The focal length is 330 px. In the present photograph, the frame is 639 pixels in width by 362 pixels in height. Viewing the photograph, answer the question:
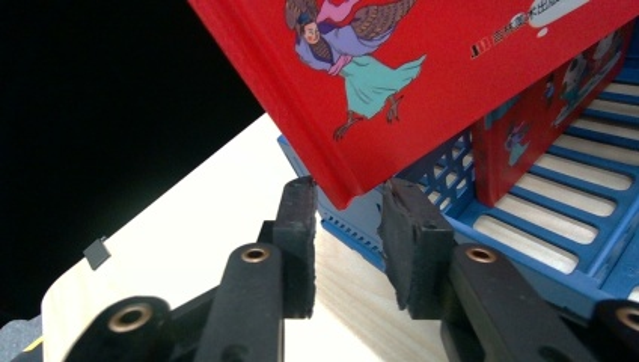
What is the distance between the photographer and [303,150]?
0.302 feet

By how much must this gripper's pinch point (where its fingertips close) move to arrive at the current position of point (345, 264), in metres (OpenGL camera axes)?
(0.011, -0.053, -0.127)

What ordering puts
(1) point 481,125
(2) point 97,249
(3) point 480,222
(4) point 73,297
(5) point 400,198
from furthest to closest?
(2) point 97,249, (4) point 73,297, (3) point 480,222, (1) point 481,125, (5) point 400,198

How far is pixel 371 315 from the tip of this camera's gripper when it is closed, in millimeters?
125

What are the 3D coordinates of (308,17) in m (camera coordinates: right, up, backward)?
(-0.003, 0.042, -0.083)

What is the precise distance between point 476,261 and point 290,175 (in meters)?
0.268

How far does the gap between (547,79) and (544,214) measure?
8.5 centimetres

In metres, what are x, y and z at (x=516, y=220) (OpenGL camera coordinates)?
(0.129, -0.026, -0.211)

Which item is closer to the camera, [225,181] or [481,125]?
[481,125]

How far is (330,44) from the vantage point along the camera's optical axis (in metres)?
0.086

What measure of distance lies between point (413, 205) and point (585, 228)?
175mm

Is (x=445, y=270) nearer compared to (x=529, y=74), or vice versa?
(x=445, y=270)

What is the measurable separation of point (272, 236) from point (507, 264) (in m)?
0.054

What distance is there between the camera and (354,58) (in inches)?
3.51

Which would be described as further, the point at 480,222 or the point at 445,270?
the point at 480,222

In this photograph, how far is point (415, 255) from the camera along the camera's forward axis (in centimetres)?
7.6

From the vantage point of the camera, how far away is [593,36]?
0.522 ft

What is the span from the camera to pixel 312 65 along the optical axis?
8.6 centimetres

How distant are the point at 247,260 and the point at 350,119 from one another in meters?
0.048

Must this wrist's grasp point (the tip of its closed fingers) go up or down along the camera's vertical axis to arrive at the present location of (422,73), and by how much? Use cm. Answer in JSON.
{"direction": "up", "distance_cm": 4.1}

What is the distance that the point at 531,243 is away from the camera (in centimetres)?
20.1

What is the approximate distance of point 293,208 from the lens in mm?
85

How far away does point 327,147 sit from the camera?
93 millimetres

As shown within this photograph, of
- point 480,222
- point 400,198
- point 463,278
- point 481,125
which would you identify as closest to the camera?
point 463,278

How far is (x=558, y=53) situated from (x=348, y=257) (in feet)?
0.565

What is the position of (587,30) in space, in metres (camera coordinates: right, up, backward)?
(0.129, 0.072, -0.156)

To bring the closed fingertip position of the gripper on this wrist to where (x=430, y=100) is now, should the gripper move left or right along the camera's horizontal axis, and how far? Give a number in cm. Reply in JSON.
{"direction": "right", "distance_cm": 2.7}
